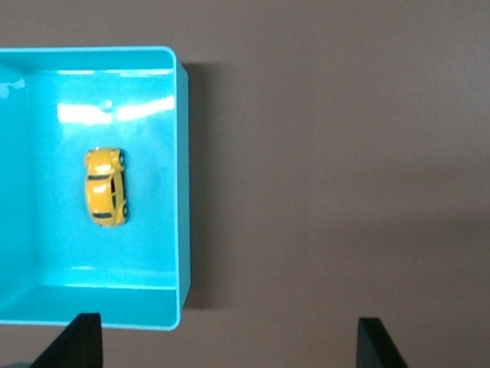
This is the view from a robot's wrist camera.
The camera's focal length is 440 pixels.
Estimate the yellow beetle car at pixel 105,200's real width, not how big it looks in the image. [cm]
Approximately 4.7 centimeters.
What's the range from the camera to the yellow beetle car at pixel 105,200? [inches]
Approximately 22.0 inches.
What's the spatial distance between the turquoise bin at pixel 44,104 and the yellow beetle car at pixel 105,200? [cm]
Approximately 16.1 centimeters.
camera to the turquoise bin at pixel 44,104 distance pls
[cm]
Approximately 58.6 centimeters.
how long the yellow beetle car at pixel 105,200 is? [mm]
Approximately 104 millimeters.
